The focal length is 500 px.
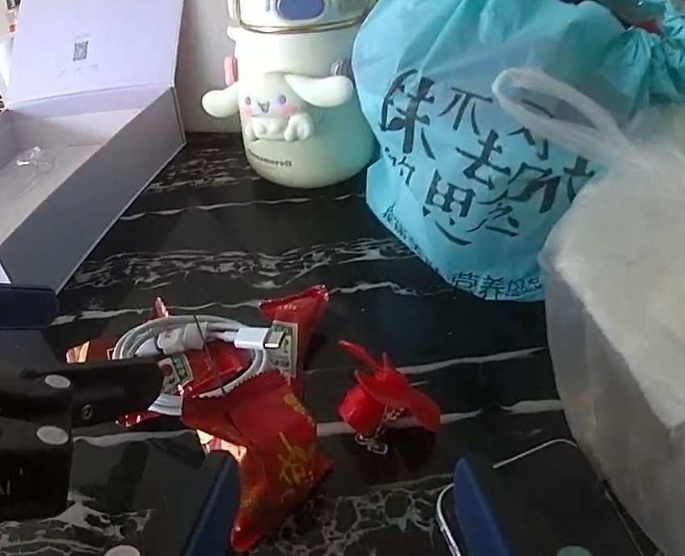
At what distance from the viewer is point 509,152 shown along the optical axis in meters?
0.191

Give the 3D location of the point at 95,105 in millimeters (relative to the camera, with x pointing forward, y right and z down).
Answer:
(405, -231, -168)

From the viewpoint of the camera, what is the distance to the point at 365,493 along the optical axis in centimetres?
18.8

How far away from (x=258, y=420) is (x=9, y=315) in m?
0.110

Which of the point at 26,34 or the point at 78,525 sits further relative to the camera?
the point at 26,34

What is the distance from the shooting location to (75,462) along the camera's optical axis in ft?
0.647

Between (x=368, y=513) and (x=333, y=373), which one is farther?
(x=333, y=373)

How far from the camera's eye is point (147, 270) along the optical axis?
0.295m

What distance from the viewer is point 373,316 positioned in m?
0.260

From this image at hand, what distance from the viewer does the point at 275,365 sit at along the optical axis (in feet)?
0.728

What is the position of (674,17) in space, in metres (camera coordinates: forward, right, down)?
(0.179, 0.163, -0.136)

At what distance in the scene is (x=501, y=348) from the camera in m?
0.242

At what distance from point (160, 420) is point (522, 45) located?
233 mm

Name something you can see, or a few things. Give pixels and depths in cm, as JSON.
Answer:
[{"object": "phone", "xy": [563, 489], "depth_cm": 17.6}]

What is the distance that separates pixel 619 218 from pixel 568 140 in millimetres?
39

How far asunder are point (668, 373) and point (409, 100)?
149mm

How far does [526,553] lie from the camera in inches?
2.85
